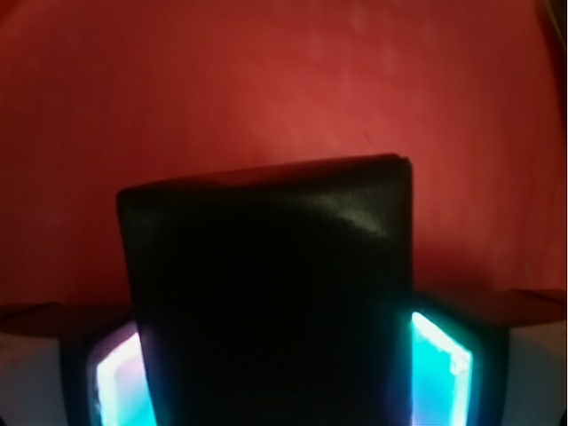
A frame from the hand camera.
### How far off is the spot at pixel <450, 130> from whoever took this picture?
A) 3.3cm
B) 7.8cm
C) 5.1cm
B

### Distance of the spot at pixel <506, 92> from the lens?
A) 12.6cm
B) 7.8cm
B

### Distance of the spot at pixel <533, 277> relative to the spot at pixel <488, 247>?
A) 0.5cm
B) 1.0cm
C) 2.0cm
C

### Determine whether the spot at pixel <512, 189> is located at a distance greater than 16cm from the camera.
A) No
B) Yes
A

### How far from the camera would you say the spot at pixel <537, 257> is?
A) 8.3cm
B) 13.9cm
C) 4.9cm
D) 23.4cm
A

